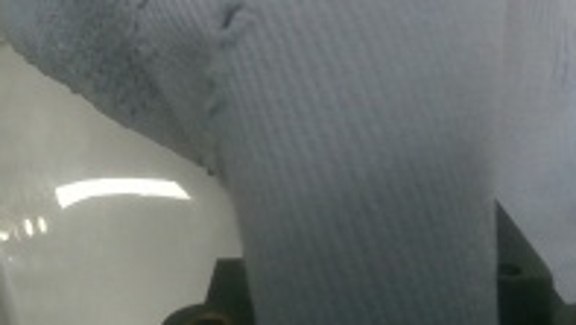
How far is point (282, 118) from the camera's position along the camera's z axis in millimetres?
70

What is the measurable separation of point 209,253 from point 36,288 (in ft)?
0.228

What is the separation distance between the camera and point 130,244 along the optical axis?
256mm

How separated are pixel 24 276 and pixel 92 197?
1.60 inches

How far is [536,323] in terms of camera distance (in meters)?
0.076

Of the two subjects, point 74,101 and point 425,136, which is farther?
point 74,101

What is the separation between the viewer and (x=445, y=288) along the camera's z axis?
0.225ft

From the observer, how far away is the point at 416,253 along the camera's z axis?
0.068m

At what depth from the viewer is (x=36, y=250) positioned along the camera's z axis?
10.02 inches

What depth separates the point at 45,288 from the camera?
25.3cm

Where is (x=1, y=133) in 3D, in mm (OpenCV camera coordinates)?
(-116, -12, 260)

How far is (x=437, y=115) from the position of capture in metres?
0.068

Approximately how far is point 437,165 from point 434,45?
0.51 inches

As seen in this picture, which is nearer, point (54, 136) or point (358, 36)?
point (358, 36)

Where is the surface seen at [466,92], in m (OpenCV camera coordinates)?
(0.020, -0.008, 0.070)

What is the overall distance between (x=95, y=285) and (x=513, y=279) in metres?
0.207

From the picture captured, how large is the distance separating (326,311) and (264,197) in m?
0.014

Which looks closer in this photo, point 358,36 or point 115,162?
point 358,36

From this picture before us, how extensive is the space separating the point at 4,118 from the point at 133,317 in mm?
96

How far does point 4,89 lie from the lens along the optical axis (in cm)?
26.2

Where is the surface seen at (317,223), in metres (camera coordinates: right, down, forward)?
(0.003, 0.007, 0.068)
